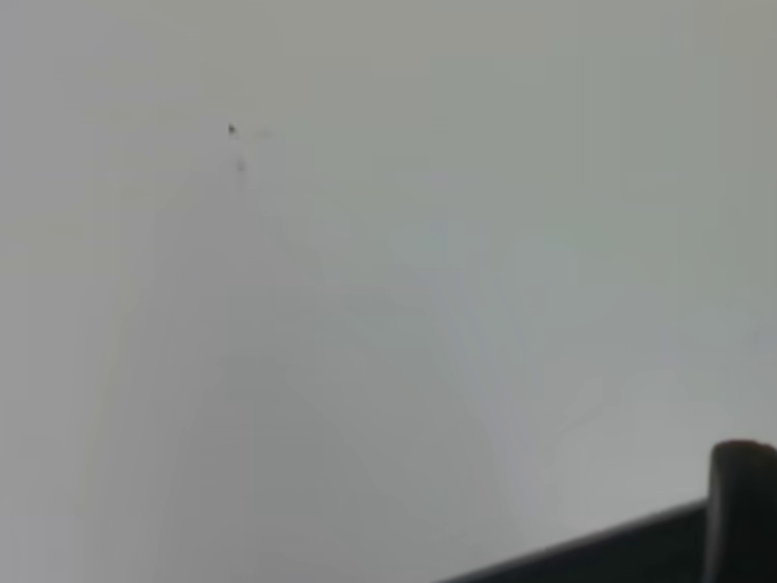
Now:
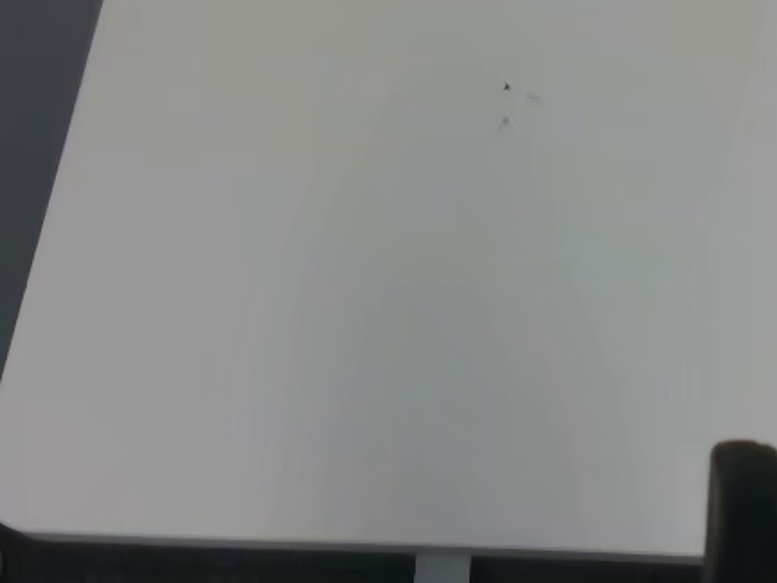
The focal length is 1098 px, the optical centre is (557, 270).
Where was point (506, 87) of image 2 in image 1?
[230, 130]
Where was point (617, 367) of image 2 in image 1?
[433, 380]
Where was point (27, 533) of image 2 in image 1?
out of view
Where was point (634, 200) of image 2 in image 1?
[398, 206]
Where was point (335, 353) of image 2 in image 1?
[134, 463]
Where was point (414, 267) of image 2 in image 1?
[191, 345]
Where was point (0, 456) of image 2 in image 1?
out of view
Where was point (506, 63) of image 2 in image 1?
[223, 103]
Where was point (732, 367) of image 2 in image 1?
[544, 342]
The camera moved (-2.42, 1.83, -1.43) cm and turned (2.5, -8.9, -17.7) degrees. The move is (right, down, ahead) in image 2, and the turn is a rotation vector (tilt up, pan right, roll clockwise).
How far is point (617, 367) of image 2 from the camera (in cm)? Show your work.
Match in image 1: (433, 380)
Lens distortion: small
With the camera's turn undone = (433, 380) rotated by (-2.5, 8.9, 17.7) degrees = (566, 410)
Shift in x = 566 − 617 = -51 px
Pixels from centre = 566 − 557 = 9 px
Depth = (focal length × move right − pixels from centre × move ahead) ÷ shift = (1098 × (-2.42) − 9 × (-1.43)) ÷ (-51) = (-2657.16 − (-12.87)) ÷ (-51) = -2644.29 ÷ (-51) = 51.8 cm
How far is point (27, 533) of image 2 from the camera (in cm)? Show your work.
Match in image 1: out of view, so can't triangulate
Depth ≈ 48.5 cm
